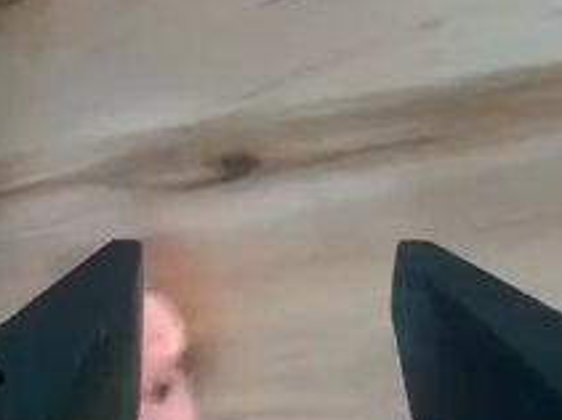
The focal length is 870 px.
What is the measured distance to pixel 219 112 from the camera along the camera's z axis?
4.90 inches

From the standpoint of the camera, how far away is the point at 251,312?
140mm

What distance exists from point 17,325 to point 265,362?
2.76 inches

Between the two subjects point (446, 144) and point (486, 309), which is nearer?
point (486, 309)

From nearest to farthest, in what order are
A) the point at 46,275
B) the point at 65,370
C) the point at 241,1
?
the point at 65,370 < the point at 241,1 < the point at 46,275

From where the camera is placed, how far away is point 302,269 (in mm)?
135

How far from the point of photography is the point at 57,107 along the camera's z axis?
12.7 cm

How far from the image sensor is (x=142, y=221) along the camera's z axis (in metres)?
0.135

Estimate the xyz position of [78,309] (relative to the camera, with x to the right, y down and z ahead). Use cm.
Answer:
(-2.0, 1.0, 8.3)

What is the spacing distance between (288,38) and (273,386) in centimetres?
6.0

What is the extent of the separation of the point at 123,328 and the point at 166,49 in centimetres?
4.8

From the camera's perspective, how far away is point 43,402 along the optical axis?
0.065m

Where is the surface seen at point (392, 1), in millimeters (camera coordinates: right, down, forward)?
(15, -28, 114)

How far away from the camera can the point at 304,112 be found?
12.3 cm

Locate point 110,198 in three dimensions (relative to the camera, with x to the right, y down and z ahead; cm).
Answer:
(-2.7, -0.2, 13.3)

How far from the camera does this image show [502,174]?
0.404 ft

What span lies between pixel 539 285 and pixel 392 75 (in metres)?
0.039

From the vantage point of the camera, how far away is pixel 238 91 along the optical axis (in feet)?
0.402

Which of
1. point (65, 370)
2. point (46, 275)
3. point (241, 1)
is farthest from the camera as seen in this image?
point (46, 275)

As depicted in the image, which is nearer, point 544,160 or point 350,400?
point 544,160

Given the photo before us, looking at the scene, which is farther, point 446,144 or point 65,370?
point 446,144

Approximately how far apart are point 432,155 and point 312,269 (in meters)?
0.026
